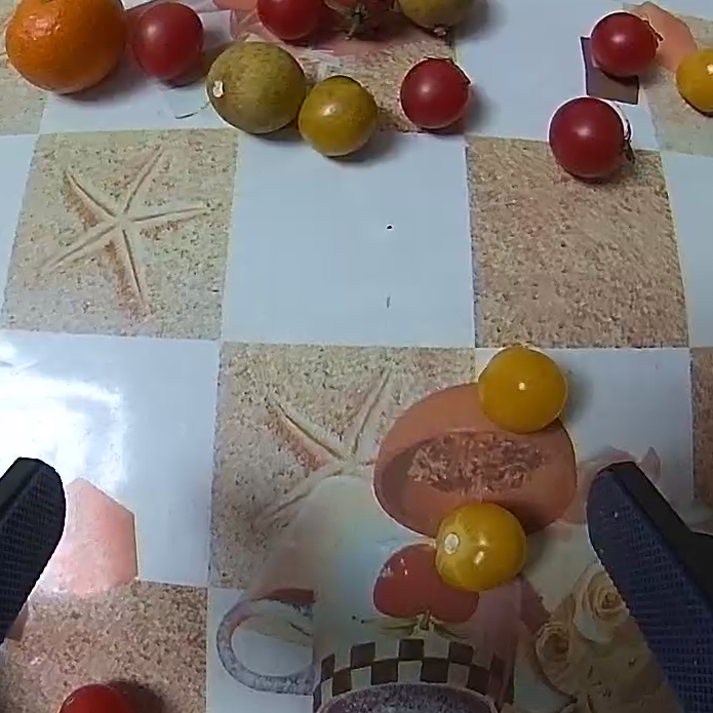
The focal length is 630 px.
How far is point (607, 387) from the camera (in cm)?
15.8
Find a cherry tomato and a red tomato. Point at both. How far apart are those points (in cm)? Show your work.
Cherry tomato: at (587, 129), depth ≈ 16.0 cm
Red tomato: at (433, 92), depth ≈ 16.9 cm
Difference in the image plane ≈ 4.3 cm
Depth difference = 16.9 - 16.0 = 0.9 cm
Straight-line distance = √(difference in the image plane² + depth difference²) = √(4.3² + 0.9²) = 4.4 cm
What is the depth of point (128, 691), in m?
0.135
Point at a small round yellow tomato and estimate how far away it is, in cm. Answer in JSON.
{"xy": [479, 538], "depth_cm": 13.1}
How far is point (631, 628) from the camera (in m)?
0.138
